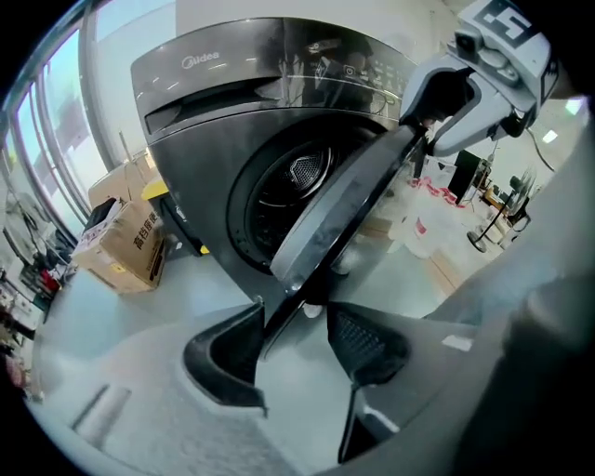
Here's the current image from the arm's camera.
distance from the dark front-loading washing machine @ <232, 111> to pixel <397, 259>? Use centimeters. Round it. roughly 108 centimeters
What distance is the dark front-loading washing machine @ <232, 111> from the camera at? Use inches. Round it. 6 inches or so.
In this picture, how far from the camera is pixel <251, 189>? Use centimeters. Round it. Roughly 23 centimeters from the viewpoint.
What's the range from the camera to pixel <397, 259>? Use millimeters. Roughly 819 millimeters from the viewpoint.
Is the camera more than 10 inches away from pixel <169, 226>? yes
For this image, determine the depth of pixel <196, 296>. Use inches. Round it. The camera is 27 inches from pixel <196, 296>.
